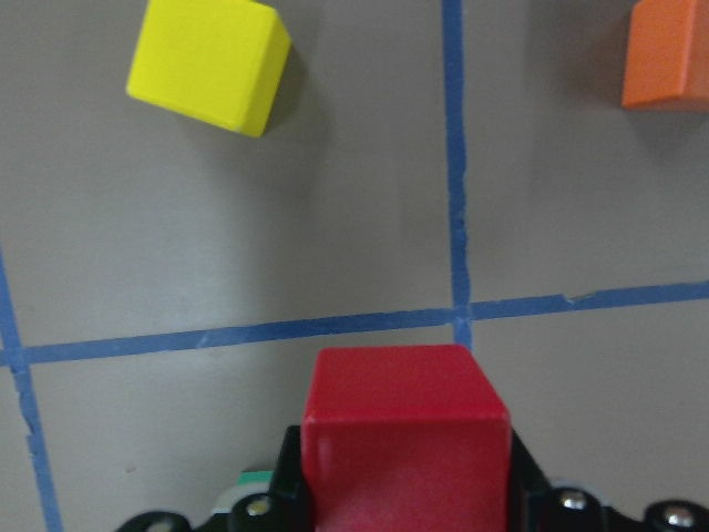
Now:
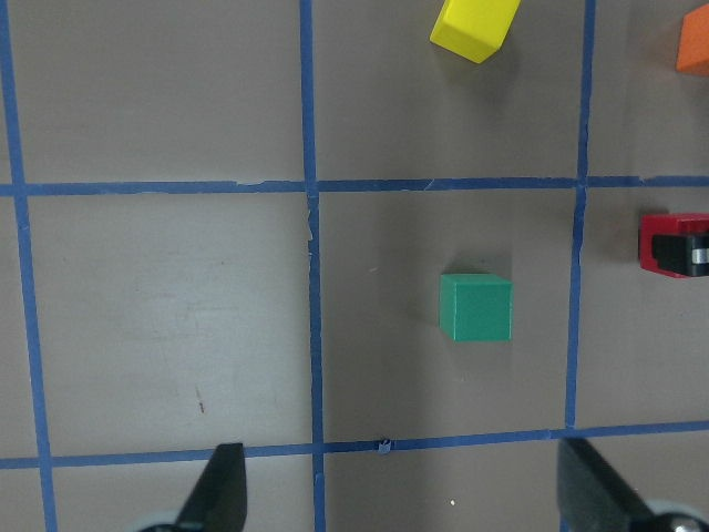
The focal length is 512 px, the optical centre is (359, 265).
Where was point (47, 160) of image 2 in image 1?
out of view
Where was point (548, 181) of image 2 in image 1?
[406, 318]
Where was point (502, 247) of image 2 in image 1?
hidden
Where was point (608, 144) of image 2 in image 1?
[507, 249]
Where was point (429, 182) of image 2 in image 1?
[203, 335]
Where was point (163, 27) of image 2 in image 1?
out of view
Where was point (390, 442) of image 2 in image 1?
out of view
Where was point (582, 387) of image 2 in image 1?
out of view
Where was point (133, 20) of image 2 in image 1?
out of view
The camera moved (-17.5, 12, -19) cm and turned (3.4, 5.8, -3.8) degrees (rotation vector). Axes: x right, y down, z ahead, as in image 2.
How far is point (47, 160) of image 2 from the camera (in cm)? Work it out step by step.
Match in image 1: out of view, so can't triangulate
Depth ≈ 42.3 cm
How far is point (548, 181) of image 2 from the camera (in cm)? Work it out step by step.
Match in image 1: (406, 318)
Lens distortion: small
With the camera's turn undone = (406, 318) rotated by (-3.4, -5.8, 3.8) degrees = (350, 350)
Shift in x = 350 - 548 = -198 px
Pixels from centre = 350 - 359 = -9 px
Depth = (focal length · move right - pixels from centre · move ahead) / shift = (512 · (-17.5) - (-9) · (-19)) / (-198) = (-8960 - 171) / (-198) = -9131 / (-198) = 46.1 cm
